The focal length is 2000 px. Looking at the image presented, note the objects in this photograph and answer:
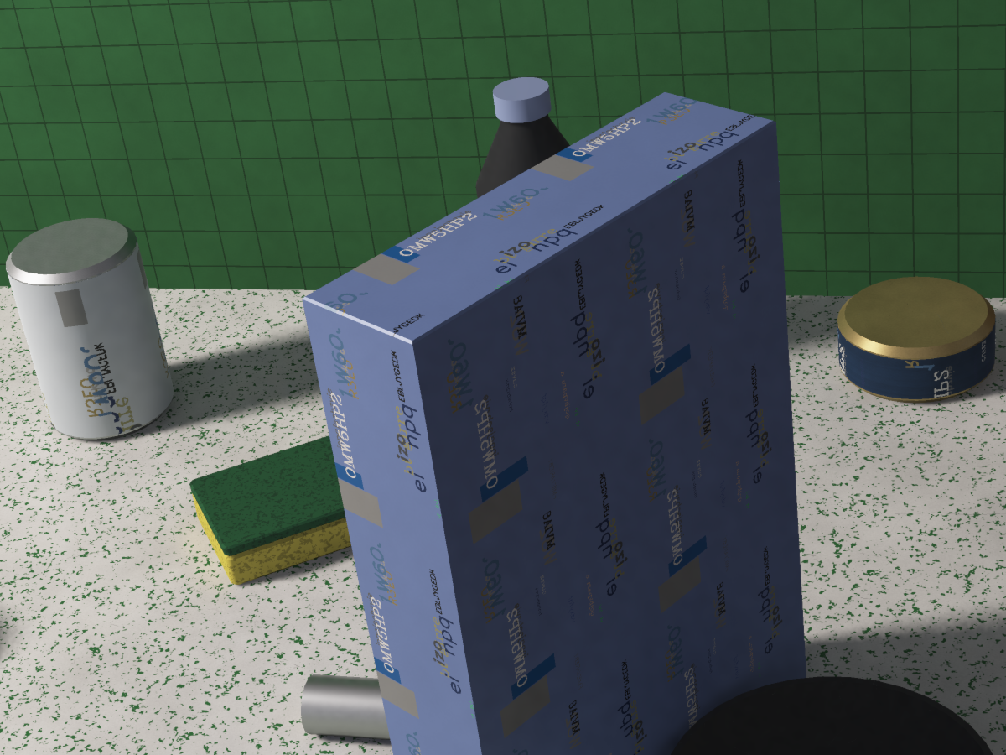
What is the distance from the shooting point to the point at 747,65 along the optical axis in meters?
1.449

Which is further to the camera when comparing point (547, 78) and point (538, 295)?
point (547, 78)

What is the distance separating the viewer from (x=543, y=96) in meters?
1.057

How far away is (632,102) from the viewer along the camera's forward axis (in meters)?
1.487

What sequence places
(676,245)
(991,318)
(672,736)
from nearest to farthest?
(676,245), (672,736), (991,318)

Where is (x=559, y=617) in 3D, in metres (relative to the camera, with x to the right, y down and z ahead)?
(0.021, 0.089, 0.741)

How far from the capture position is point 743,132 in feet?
2.431

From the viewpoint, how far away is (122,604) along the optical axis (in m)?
1.016

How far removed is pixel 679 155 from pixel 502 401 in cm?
12.1

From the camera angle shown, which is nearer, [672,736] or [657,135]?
[657,135]

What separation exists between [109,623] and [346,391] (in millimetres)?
372

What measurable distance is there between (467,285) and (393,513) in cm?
8.8

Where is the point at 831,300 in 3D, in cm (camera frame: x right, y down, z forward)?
(19.5, -4.5, 118.7)

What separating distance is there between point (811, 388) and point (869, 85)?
40.3 cm

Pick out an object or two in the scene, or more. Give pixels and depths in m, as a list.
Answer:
- can (916, 339): 1.073 m
- sponge (273, 511): 1.026 m

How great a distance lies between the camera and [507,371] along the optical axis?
0.678 m

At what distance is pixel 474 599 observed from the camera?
0.702 m

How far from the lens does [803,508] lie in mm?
1015
